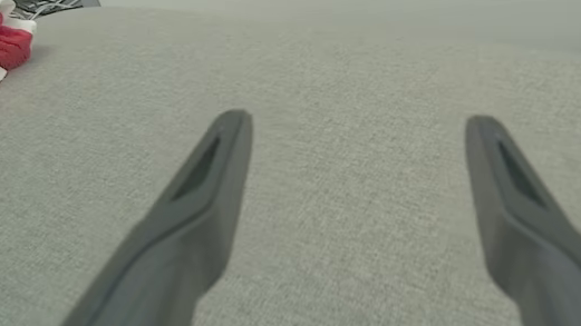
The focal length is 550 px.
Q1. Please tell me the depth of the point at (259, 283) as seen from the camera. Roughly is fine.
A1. About 0.24 m

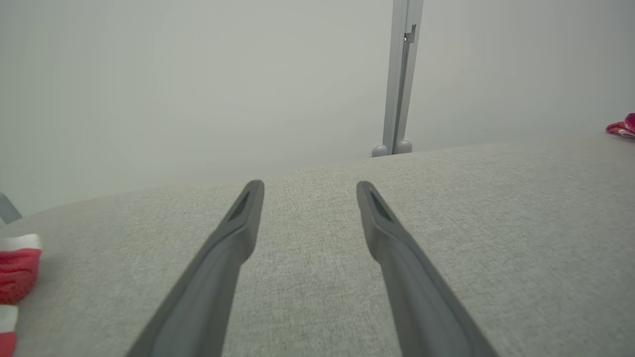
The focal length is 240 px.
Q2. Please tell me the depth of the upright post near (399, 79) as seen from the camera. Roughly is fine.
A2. About 0.54 m

